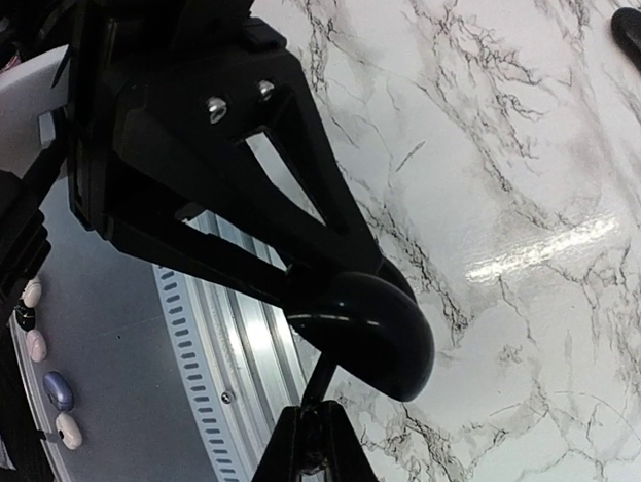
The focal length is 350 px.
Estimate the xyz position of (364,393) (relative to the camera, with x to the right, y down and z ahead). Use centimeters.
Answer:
(3.2, 10.9, 23.6)

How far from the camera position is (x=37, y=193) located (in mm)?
73

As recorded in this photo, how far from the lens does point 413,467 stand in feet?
0.719

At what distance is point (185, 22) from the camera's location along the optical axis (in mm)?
73

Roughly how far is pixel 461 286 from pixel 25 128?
9.24 inches

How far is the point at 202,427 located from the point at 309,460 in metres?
0.265

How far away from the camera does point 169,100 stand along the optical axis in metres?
0.071

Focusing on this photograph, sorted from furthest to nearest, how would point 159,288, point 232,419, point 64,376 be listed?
point 64,376 > point 159,288 > point 232,419

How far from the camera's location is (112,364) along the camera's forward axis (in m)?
0.336

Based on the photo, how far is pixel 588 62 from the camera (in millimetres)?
186

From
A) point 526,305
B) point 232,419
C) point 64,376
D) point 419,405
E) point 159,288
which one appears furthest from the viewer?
point 64,376

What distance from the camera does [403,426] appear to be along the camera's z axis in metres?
0.224

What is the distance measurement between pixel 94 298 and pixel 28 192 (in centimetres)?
35.9

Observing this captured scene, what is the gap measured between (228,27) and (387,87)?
0.580 ft

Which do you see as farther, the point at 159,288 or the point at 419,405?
the point at 159,288

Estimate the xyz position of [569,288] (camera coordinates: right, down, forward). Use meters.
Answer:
(0.163, 0.031, 0.191)

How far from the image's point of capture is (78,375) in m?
0.364

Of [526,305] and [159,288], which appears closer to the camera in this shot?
[526,305]

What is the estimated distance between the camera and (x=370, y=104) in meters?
0.244

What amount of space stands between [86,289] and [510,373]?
0.433m

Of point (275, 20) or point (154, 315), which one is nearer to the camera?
point (275, 20)

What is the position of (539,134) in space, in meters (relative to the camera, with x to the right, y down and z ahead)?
(0.148, -0.071, 0.201)

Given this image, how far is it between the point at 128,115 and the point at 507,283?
22.2 cm
